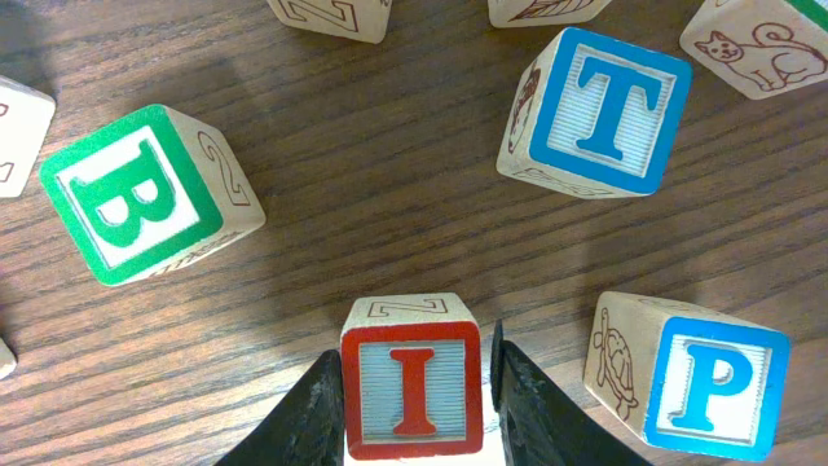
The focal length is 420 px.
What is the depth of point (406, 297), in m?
0.116
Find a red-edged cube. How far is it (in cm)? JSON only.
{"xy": [412, 332], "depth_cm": 8.7}
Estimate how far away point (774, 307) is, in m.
0.123
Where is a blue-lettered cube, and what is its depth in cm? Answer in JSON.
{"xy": [686, 370], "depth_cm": 9.1}
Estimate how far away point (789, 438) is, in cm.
12.5
